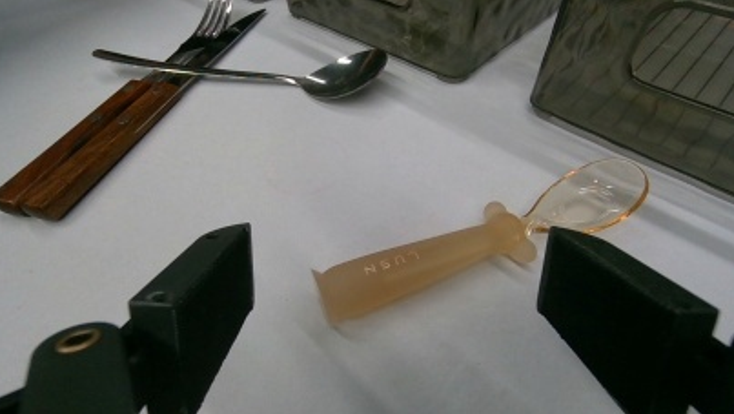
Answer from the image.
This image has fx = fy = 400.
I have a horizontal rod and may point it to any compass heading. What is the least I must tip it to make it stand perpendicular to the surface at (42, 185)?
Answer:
88°
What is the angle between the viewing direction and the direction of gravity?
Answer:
40°
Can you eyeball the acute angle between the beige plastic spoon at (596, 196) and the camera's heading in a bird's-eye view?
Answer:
68°
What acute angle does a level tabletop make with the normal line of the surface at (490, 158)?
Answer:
90°
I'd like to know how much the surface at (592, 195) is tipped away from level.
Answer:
6°
